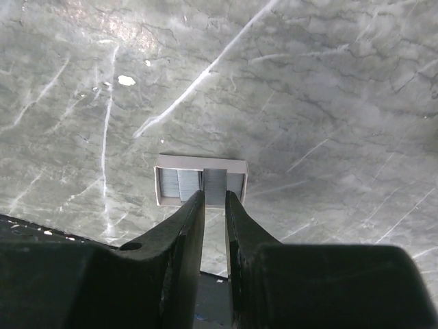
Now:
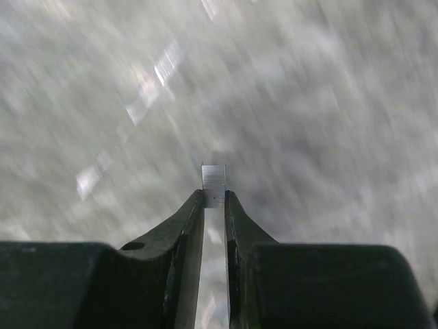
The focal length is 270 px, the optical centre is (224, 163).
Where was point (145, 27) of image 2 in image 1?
out of view
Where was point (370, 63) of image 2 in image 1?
out of view
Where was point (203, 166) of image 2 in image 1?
moved
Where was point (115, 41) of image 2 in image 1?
out of view
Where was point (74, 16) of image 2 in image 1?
out of view
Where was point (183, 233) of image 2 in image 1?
on the gripper
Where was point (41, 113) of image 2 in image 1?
out of view
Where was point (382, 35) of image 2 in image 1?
out of view
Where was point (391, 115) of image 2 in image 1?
out of view
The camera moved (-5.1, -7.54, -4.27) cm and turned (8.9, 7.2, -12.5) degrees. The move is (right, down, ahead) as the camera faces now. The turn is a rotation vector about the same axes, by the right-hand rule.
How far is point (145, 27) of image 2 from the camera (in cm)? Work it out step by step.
In image 1: out of view, so can't triangulate
Depth ≈ 12.9 cm
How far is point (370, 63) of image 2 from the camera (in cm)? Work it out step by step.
In image 1: out of view, so can't triangulate
Depth ≈ 13.5 cm
